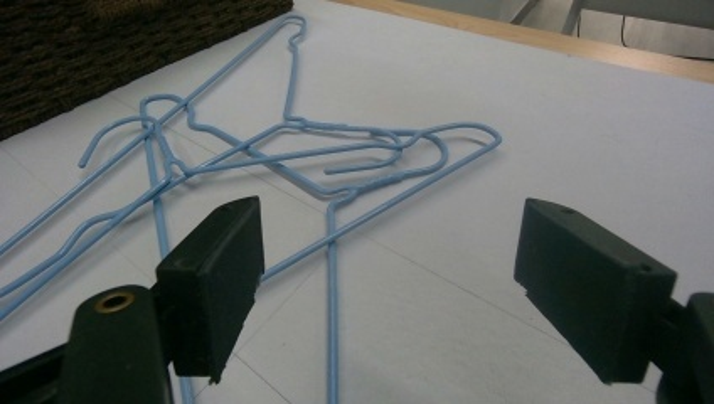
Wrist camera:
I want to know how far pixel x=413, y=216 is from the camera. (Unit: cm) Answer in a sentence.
In camera coordinates, pixel x=413, y=216 has a depth of 22.5cm.
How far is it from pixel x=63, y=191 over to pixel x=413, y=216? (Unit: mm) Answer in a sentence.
The Euclidean distance from pixel x=63, y=191 to pixel x=413, y=216 measures 241mm.
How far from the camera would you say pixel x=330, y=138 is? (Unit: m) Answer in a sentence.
Relative to the camera, pixel x=330, y=138 sits at a depth of 0.281m.
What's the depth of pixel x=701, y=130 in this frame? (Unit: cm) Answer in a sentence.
The z-distance from the camera to pixel x=701, y=130 is 27.0cm.
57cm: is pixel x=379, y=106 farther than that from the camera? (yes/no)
No
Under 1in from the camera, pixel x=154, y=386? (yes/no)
No
